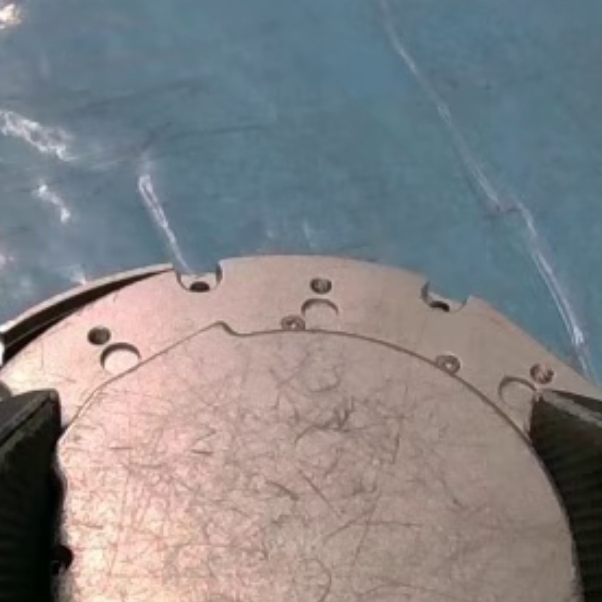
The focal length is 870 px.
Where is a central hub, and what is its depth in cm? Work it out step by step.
Location: (321, 596)
Edge pixels: (62, 585), (576, 585)
Span in the image = 576 − 62 = 514 px
Actual span ≈ 5.0 cm
Depth = focal length × actual span / span in the image = 870 × 5.0 / 514 = 8.5 cm
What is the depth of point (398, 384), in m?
0.099
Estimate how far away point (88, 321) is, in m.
0.114
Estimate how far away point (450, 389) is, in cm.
9.8
